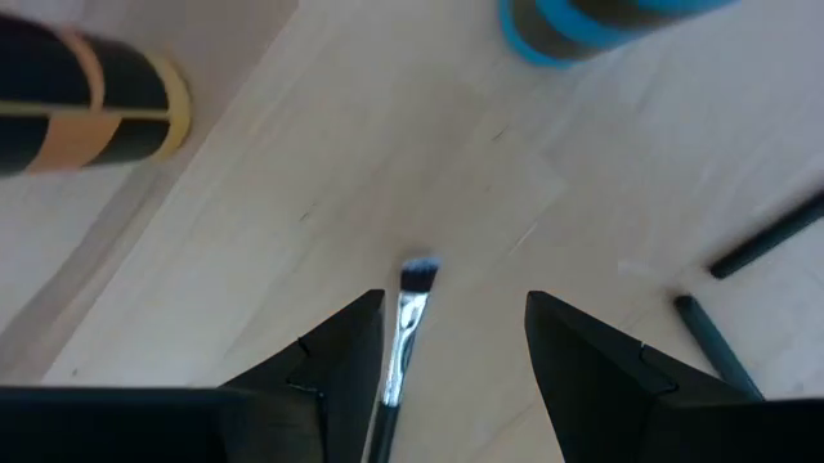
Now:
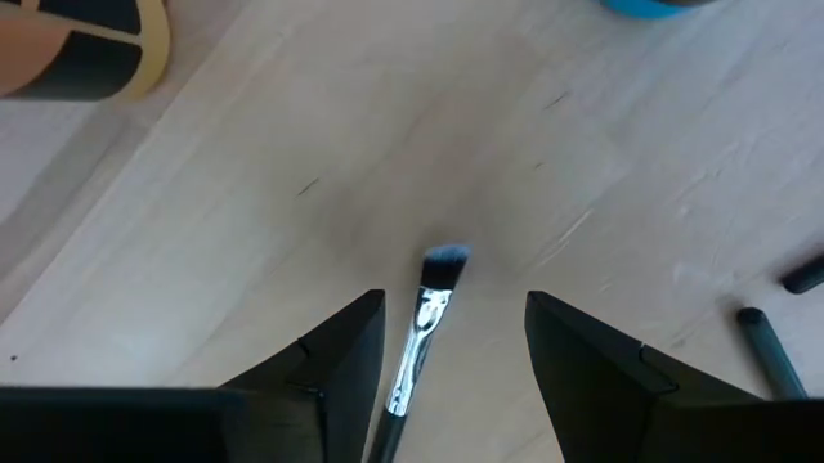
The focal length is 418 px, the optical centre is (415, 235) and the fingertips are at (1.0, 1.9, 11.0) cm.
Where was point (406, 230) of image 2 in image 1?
[388, 242]
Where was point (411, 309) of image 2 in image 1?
[396, 310]
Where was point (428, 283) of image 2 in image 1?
[408, 288]
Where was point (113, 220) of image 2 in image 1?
[154, 249]
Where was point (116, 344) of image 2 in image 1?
[159, 349]
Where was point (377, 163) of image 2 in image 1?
[361, 192]
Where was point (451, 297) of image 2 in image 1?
[429, 299]
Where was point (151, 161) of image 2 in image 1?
[181, 202]
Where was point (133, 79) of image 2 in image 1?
[164, 142]
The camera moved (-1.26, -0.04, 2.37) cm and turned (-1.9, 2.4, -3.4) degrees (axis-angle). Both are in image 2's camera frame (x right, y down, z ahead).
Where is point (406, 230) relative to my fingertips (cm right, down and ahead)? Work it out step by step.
Match in image 1: (388, 242)
Lens distortion: small
With the camera's turn undone = (388, 242) rotated by (1.9, -2.4, 3.4) degrees = (370, 226)
Disparity in x = 370 - 406 = -36 px
Pixels from centre = 370 - 415 = -45 px
Depth = (focal length · move right - pixels from centre · move ahead) / disparity = (418 · (-1.26) - (-45) · 2.37) / (-36) = (-526.68 - (-106.65)) / (-36) = -420.03 / (-36) = 11.7 cm
Right of the camera = (x - centre x) · depth / focal length = (406 - 415) · 11.7 / 418 = -0.3 cm
Down from the camera = (y - centre y) · depth / focal length = (230 - 235) · 11.7 / 418 = -0.1 cm
From the fingertips = (right, down, depth) - fingertips = (-0.3, -0.1, 11.7) - (1.0, 1.9, 11.0) = (-1.3, -2.0, 0.7) cm
Is that point where the fingertips would close? maybe
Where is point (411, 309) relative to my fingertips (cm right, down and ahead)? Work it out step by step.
Match in image 1: (396, 310)
Lens distortion: small
With the camera's turn undone = (396, 310) rotated by (1.9, -2.4, 3.4) degrees = (375, 294)
Disparity in x = 375 - 411 = -36 px
Pixels from centre = 375 - 415 = -40 px
Depth = (focal length · move right - pixels from centre · move ahead) / disparity = (418 · (-1.26) - (-40) · 2.37) / (-36) = (-526.68 - (-94.8)) / (-36) = -431.88 / (-36) = 12.0 cm
Right of the camera = (x - centre x) · depth / focal length = (411 - 415) · 12.0 / 418 = -0.1 cm
Down from the camera = (y - centre y) · depth / focal length = (309 - 235) · 12.0 / 418 = 2.1 cm
From the fingertips = (right, down, depth) - fingertips = (-0.1, 2.1, 12.0) - (1.0, 1.9, 11.0) = (-1.1, 0.2, 1.0) cm
Is that point where the fingertips would close? maybe
